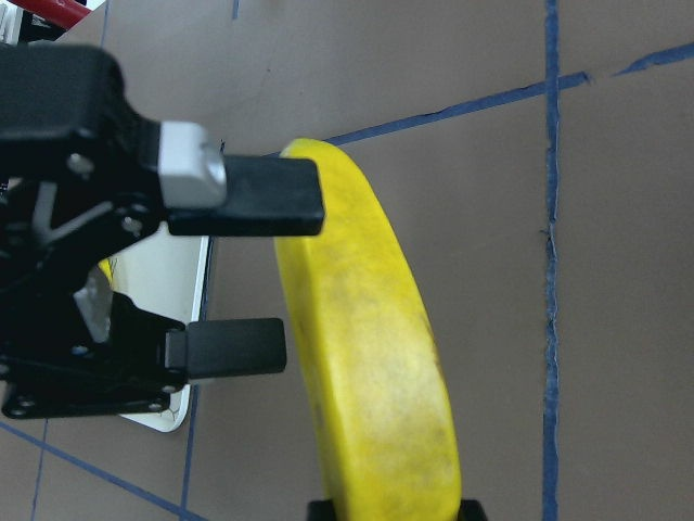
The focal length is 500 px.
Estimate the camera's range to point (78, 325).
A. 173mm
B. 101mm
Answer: A.
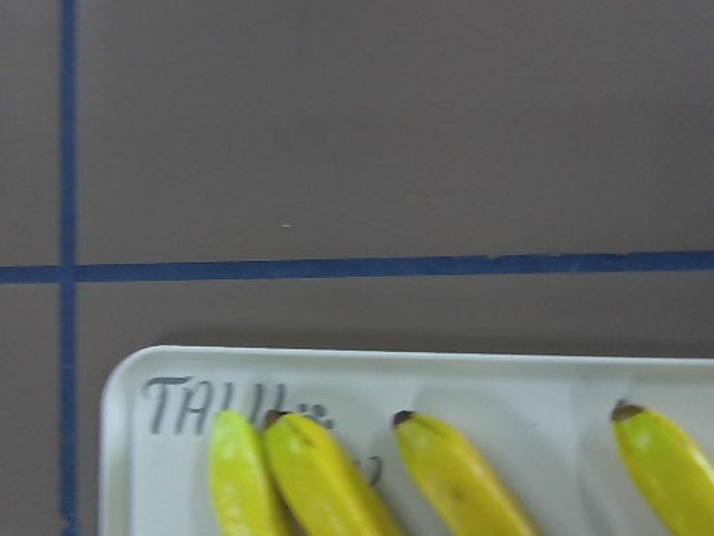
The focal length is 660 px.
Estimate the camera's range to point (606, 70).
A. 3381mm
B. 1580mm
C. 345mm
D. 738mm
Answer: C.
